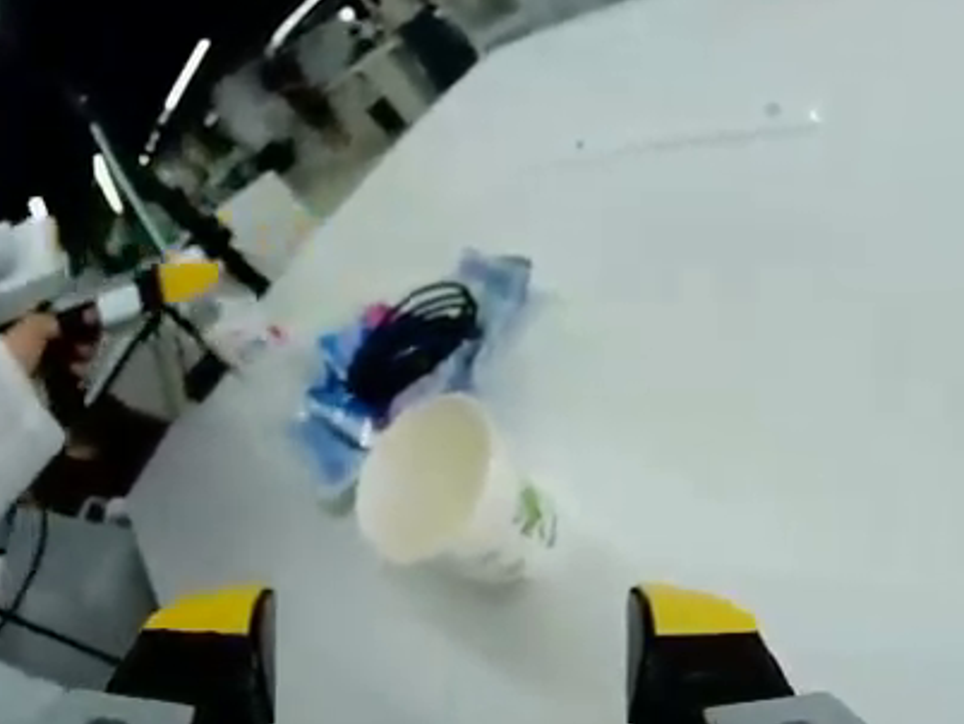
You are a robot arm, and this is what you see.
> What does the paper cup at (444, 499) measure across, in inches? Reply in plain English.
Maybe 2.3 inches.
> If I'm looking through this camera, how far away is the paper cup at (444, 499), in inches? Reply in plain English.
Roughly 8.0 inches.
